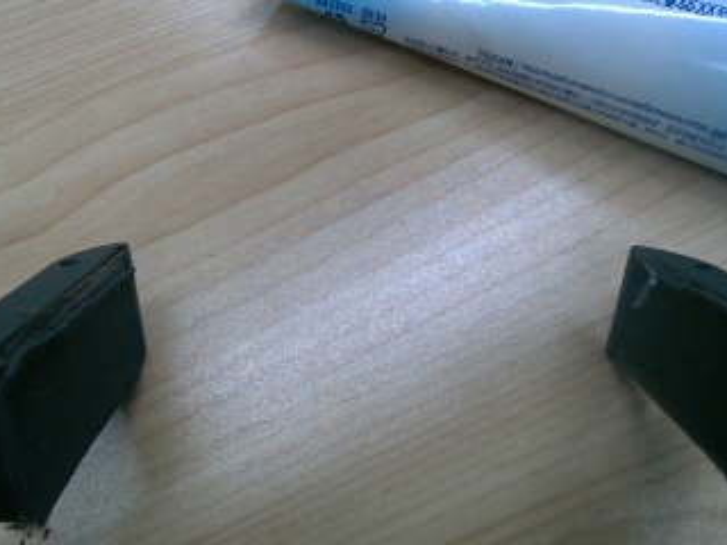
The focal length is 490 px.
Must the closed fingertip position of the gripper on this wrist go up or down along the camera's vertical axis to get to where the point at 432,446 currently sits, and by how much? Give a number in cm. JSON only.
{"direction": "down", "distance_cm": 2.7}

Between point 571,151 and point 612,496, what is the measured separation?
0.258 feet

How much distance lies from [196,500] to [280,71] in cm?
10.3

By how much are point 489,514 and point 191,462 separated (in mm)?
56

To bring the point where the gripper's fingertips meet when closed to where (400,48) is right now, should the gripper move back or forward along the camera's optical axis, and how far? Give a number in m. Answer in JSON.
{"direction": "forward", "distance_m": 0.021}

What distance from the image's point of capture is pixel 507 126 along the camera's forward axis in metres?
0.126

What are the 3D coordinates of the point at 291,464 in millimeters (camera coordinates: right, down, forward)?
(-13, 36, 92)

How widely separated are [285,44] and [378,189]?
0.168ft

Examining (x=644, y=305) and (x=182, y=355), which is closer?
(x=644, y=305)

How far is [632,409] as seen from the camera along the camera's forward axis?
0.101 meters

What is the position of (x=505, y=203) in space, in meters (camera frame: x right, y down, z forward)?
(0.033, -0.016, 0.117)

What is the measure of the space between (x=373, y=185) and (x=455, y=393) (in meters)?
0.051

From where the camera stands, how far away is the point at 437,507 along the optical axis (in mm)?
91

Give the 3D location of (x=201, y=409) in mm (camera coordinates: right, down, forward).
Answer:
(-32, 27, 94)

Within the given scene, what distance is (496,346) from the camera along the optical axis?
104 mm

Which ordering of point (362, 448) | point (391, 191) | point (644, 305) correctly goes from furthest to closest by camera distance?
1. point (391, 191)
2. point (362, 448)
3. point (644, 305)

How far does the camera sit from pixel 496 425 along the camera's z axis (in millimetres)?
97

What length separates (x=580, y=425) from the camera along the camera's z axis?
0.324 feet

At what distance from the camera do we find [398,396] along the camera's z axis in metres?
0.098

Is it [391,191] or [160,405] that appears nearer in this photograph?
[160,405]

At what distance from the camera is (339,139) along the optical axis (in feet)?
0.396

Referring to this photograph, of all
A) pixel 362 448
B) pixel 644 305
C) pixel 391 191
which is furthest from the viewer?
pixel 391 191

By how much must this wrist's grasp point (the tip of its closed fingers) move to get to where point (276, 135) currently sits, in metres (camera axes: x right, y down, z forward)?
(-0.027, -0.040, 0.007)

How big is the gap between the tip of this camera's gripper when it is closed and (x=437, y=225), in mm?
20

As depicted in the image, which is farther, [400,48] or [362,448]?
[400,48]

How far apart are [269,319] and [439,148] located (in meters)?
0.059

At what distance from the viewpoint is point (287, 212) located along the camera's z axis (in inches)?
4.41
